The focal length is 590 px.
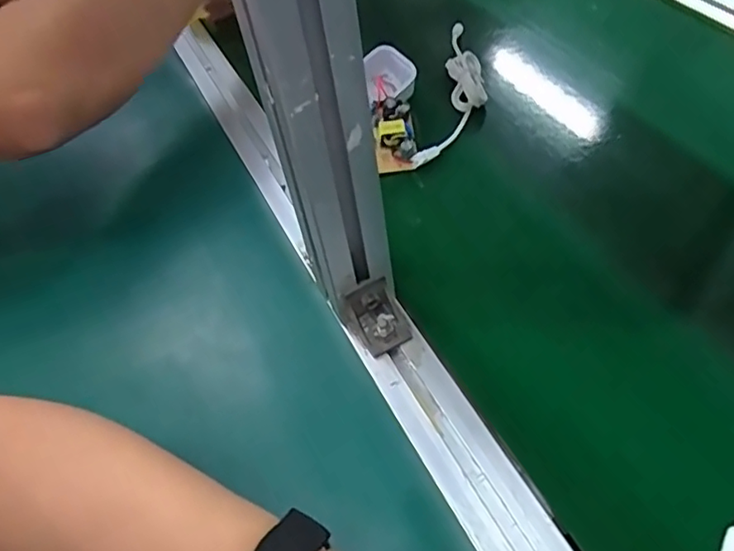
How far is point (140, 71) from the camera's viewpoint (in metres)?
0.486

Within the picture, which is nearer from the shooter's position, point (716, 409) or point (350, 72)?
point (350, 72)

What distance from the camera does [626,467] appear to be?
0.453 meters

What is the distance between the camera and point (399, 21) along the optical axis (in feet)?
1.720

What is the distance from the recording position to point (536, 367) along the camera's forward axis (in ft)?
1.437

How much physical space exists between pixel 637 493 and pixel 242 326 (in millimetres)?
323

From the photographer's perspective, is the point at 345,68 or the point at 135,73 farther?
the point at 135,73

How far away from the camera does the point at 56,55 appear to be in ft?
1.320

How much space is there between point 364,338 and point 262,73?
173 millimetres

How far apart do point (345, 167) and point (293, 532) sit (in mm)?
167

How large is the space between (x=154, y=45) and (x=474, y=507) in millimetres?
418

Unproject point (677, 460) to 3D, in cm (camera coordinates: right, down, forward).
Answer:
(23.6, 14.0, 45.0)

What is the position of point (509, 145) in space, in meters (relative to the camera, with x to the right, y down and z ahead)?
(0.115, -0.105, 0.478)

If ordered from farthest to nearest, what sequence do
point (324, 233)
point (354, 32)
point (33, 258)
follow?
point (33, 258), point (324, 233), point (354, 32)

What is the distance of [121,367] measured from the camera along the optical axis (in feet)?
1.823

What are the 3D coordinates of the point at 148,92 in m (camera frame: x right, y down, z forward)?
(-0.187, -0.157, 0.509)

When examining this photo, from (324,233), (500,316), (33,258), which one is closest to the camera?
(324,233)

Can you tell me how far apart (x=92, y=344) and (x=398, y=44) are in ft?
1.249

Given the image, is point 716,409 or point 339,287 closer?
point 339,287

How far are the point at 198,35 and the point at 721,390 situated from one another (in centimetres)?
58.5

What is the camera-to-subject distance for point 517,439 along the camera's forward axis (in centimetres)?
44.6

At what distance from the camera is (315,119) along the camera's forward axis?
262 mm

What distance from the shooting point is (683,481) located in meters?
0.448
